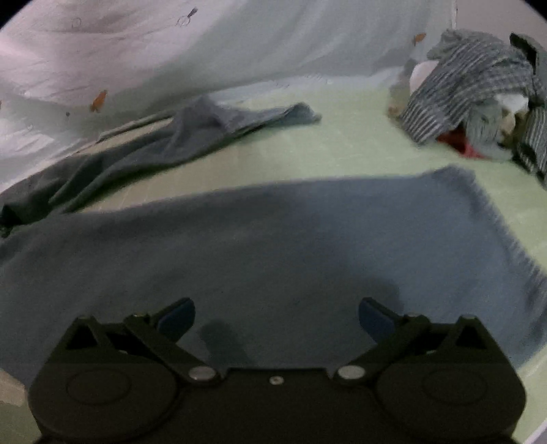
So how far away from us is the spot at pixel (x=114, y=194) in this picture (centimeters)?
29
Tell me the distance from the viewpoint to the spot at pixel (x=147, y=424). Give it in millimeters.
35
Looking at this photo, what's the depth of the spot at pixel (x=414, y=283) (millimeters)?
160
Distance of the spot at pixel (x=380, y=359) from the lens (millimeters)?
61
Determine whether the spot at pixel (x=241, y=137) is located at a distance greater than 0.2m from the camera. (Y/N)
Y
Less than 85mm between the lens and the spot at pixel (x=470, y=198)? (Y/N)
N
